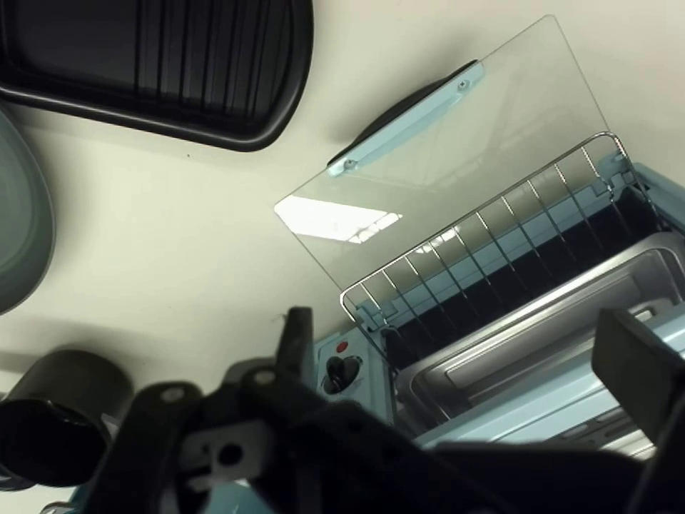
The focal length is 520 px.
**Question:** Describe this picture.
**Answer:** A gripper's dark fingers are seen over a light blue toaster oven with its door open, on a pale surface with a black ridged tray, a black cup-like object and part of a rounded grey-green dish nearby.

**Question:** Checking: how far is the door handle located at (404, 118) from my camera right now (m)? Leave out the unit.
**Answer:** 0.384

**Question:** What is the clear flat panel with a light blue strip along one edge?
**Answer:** It is the open glass door of a small toaster oven.

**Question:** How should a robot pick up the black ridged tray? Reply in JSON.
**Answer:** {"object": "black ridged tray", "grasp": "pinch the raised rim", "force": "gentle but firm", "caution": "keep it level and avoid hitting the glass"}

